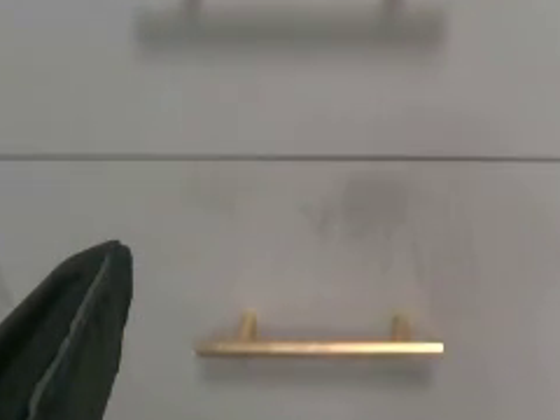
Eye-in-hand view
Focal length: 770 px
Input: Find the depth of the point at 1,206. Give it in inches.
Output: The point at 1,206 sits about 18.3 inches away.
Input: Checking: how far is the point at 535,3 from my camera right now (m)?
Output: Its depth is about 0.361 metres.
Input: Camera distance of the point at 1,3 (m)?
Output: 0.391 metres or so.
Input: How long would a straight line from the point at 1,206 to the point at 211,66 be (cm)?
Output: Roughly 15.9 centimetres.
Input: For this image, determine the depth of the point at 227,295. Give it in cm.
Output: 48.4 centimetres, roughly.
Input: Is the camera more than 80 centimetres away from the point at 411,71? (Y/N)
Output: N
